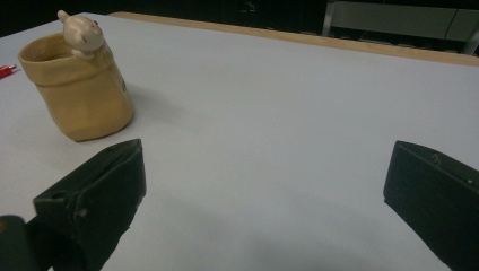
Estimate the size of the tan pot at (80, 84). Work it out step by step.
Real size ≈ 10.7 cm
Edge pixels: (54, 34), (104, 134)
Apparent size = √((104 - 54)² + (134 - 34)²) = 112 px
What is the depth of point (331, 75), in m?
0.311
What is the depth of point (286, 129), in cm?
23.4
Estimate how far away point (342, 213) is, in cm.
16.6
